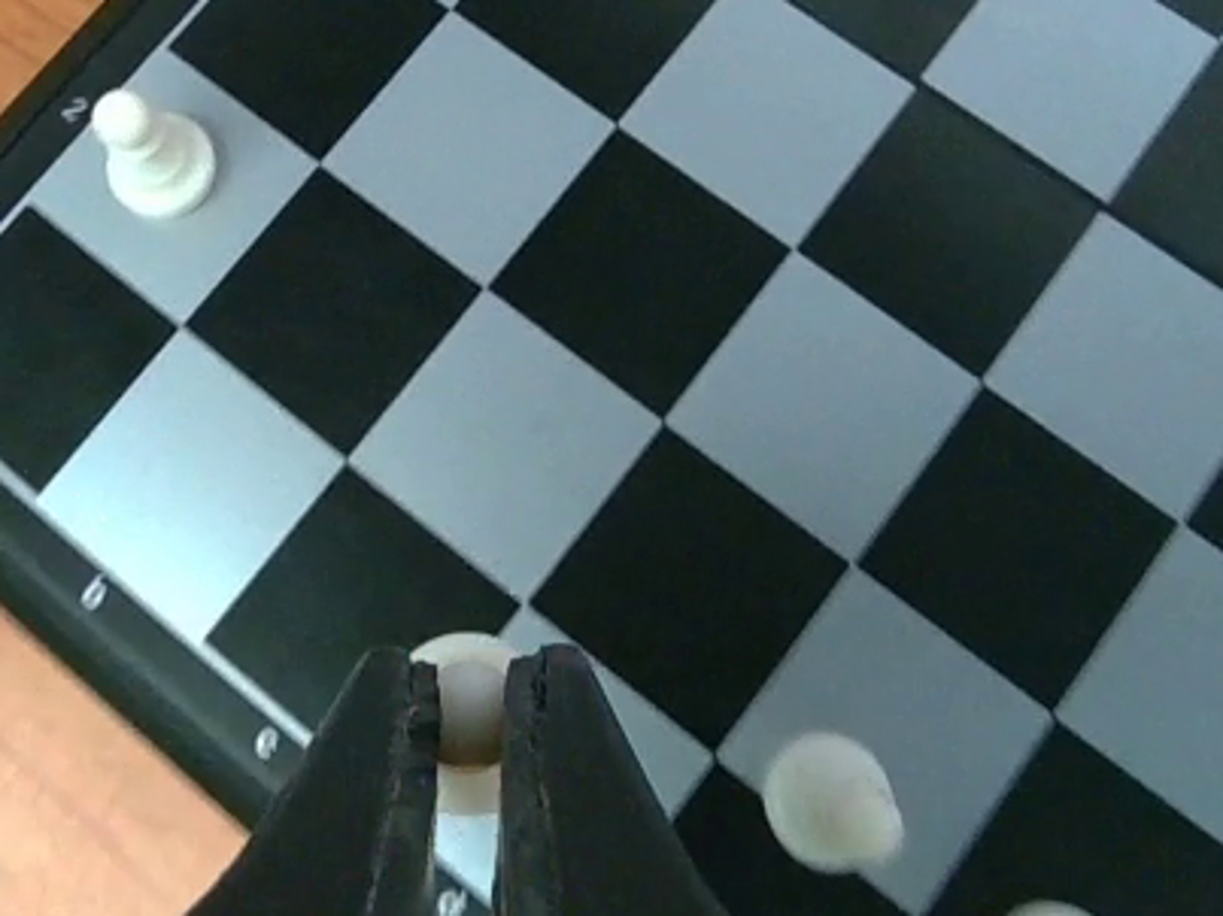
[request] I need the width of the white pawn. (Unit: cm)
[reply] 1.5 centimetres.
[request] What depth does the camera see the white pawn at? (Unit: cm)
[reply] 17.0 centimetres.
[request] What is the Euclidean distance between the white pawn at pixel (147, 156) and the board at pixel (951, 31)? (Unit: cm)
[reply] 12.1 centimetres.
